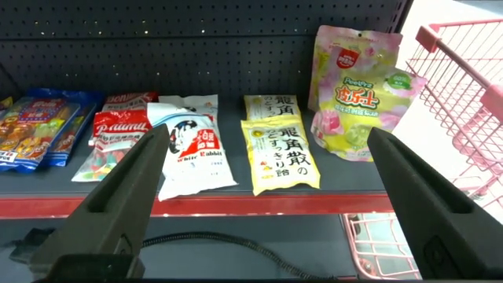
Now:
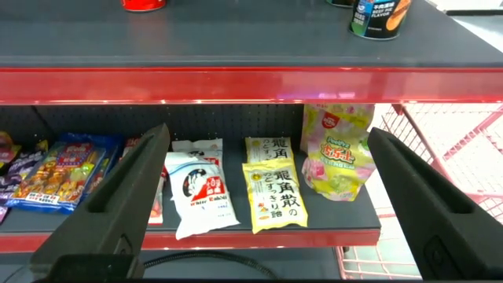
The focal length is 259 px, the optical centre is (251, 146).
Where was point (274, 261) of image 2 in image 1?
[277, 242]
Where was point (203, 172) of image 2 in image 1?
[194, 124]
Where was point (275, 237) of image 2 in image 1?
[280, 200]
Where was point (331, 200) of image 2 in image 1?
[347, 160]
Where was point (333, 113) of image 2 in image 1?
[351, 49]
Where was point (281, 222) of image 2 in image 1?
[288, 182]
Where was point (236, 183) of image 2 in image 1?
[234, 143]
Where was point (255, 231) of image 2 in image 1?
[256, 192]
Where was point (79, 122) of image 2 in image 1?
[49, 74]
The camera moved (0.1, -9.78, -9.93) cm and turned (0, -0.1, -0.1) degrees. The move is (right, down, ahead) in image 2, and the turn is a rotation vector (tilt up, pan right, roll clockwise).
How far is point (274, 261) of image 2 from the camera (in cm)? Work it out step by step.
Same point in image 1: (277, 242)
Lens distortion: small
Without the rotation = (277, 242) rotated by (0, 0.1, 0.1) degrees = (277, 242)
Parallax in y = 242 − 261 = -19 px
Pixels from centre = 242 − 146 = 96 px
Depth = (focal length × move down − pixels from centre × move ahead) / parallax = (259 × (-9.78) − 96 × (-9.93)) / (-19) = (-2533.02 − (-953.28)) / (-19) = -1579.74 / (-19) = 83.1 cm
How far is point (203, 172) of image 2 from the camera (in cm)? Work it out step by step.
Same point in image 1: (194, 124)
Lens distortion: small
Without the rotation = (194, 124) rotated by (0, 0.1, 0.1) degrees = (195, 124)
Parallax in y = 124 − 172 = -48 px
Pixels from centre = 124 − 146 = -22 px
Depth = (focal length × move down − pixels from centre × move ahead) / parallax = (259 × (-9.78) − (-22) × (-9.93)) / (-48) = (-2533.02 − 218.46) / (-48) = -2751.48 / (-48) = 57.3 cm
